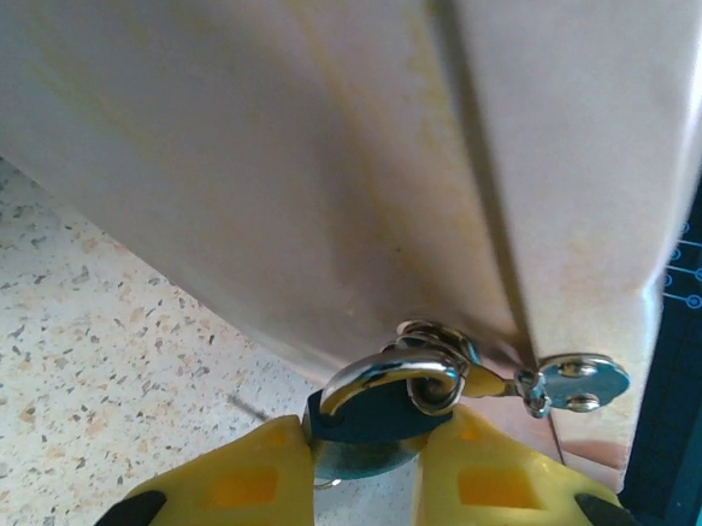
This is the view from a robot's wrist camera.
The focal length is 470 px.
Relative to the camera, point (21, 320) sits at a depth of 119 millimetres.
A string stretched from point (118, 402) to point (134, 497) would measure 95 millimetres.
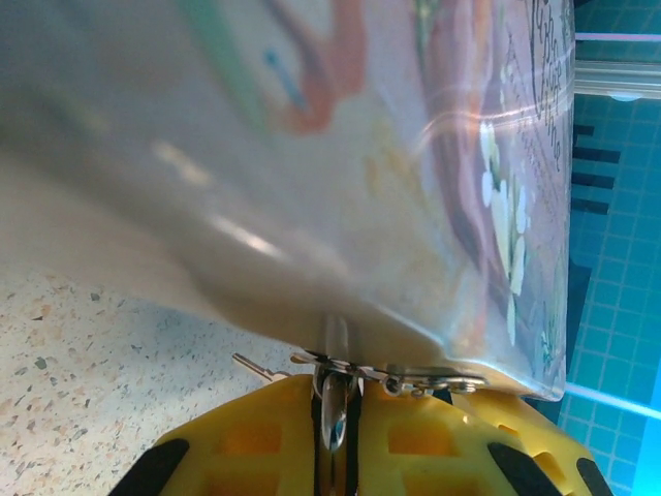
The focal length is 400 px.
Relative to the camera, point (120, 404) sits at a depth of 168 millimetres.
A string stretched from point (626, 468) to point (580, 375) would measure 139 millimetres.
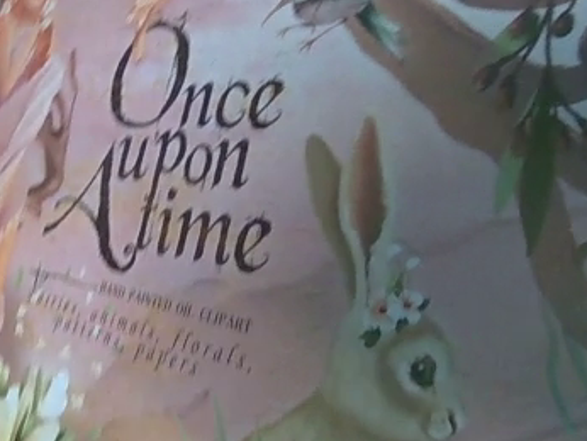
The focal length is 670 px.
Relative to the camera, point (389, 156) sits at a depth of 113 millimetres.
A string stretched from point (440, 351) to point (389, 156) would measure 33 millimetres.
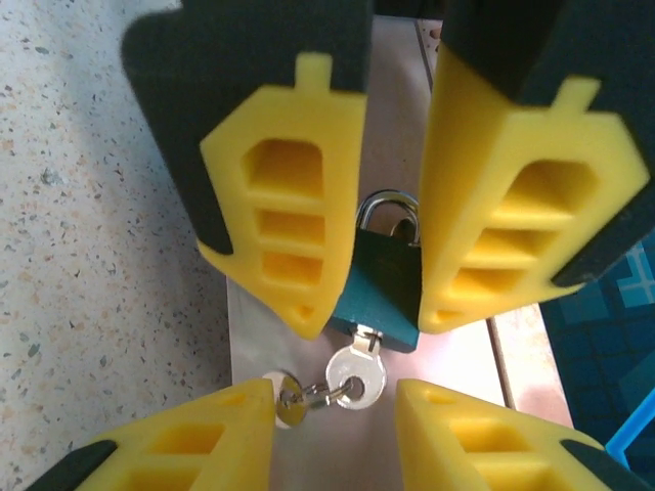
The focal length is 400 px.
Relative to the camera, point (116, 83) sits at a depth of 212 millimetres.
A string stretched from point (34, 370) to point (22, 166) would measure 82 millimetres.
